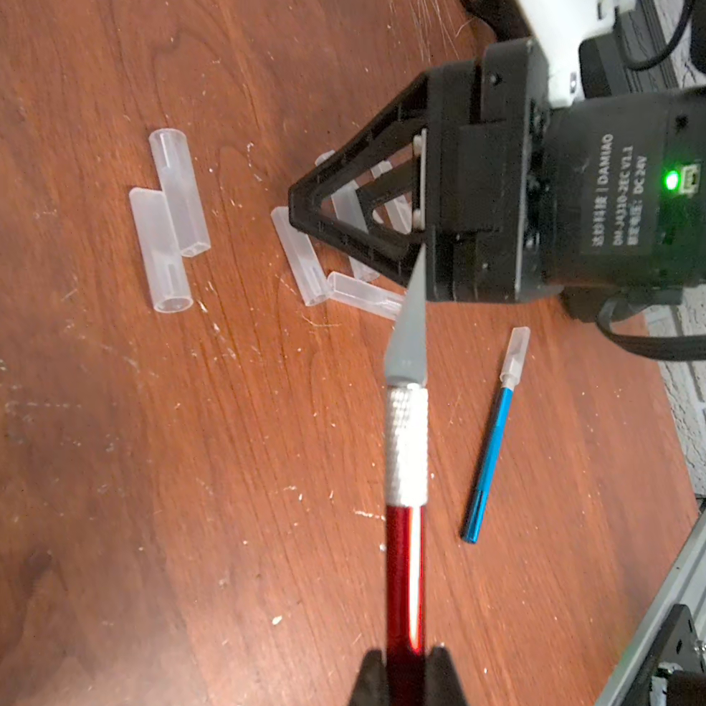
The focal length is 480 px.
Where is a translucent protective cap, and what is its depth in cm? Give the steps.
Position in the image: (164, 266)
Edge pixels: (144, 189), (175, 312)
Apparent size = √((175 − 144)² + (312 − 189)²) = 127 px
True size ≈ 4.2 cm
Distance = focal length × true size ÷ apparent size = 480 × 4.2 ÷ 127 = 15.9 cm
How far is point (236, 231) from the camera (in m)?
0.199
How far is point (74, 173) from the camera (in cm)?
16.1
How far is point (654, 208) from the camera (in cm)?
15.0
